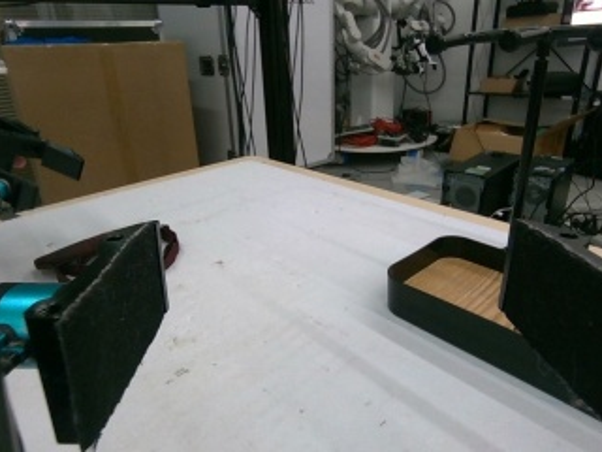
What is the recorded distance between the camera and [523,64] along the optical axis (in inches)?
115.26

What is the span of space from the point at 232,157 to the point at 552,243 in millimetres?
2331

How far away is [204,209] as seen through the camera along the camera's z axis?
527mm

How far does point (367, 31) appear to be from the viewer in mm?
2879

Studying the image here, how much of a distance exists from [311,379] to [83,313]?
0.209m

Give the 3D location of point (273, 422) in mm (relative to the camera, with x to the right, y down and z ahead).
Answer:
(-15, 108, 224)

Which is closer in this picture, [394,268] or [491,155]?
[394,268]

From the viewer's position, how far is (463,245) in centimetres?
35.3

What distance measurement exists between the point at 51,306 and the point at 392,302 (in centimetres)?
26.9

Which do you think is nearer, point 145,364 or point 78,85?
point 145,364

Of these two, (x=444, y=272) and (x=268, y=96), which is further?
(x=268, y=96)

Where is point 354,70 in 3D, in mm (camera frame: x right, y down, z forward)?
(389, -1133, 2988)

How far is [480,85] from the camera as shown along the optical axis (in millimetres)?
2896

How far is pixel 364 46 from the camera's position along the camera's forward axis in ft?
8.947

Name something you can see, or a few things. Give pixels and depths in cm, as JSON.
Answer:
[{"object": "tray", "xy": [458, 283], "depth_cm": 32.6}]

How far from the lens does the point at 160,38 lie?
2.067 m

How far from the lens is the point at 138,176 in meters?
1.941

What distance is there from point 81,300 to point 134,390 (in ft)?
0.709
